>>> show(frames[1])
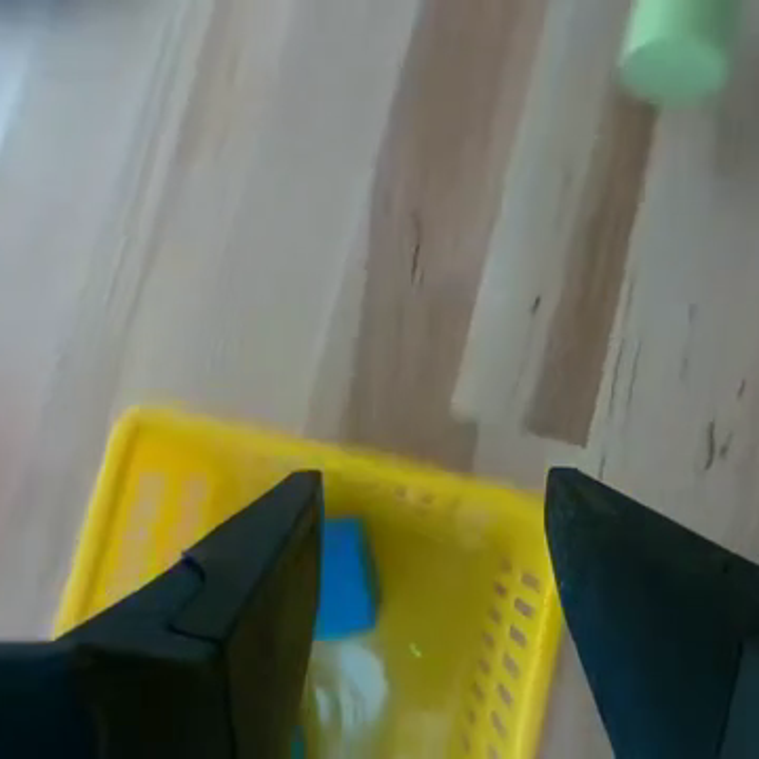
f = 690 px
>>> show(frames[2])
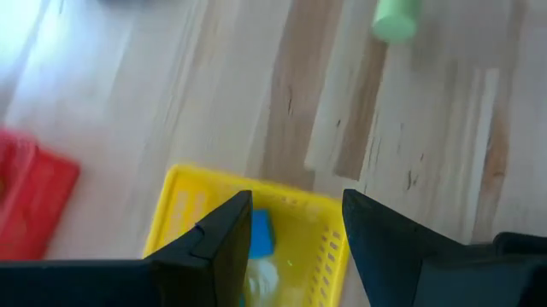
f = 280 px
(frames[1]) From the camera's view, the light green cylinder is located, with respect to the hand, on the right.
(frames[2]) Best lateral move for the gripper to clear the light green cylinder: left.
